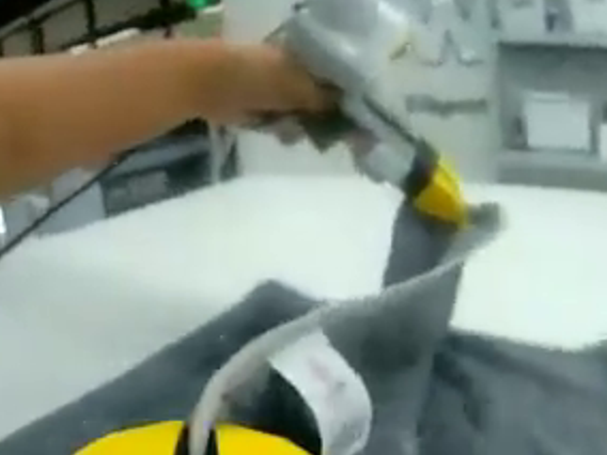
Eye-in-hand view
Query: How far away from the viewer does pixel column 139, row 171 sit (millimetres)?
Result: It's 2393 millimetres away.
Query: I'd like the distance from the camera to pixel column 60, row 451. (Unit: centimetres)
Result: It's about 22.3 centimetres away.
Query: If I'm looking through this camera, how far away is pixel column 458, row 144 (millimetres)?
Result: Roughly 2627 millimetres.
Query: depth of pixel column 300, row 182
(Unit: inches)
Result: Depth: 45.9 inches.
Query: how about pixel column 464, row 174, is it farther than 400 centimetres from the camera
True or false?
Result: false
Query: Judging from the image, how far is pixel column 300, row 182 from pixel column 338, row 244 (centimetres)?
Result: I get 52.8 centimetres.
